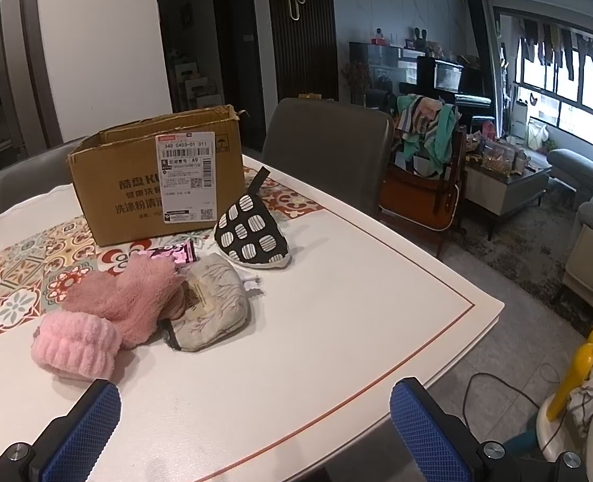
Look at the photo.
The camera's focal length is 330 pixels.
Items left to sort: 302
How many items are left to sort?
There are 302 items left to sort.
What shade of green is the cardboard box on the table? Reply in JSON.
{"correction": "The cardboard box is brown, not green."}
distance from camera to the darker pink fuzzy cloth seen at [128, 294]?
28.2 cm
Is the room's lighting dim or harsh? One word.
Dim
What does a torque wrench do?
It tightens a bolt or nut to a chosen torque.
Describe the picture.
A white table in a home holds a cardboard box, pink fuzzy items, a beige printed pouch and a black-and-white patterned item, with a cluttered living area behind it.
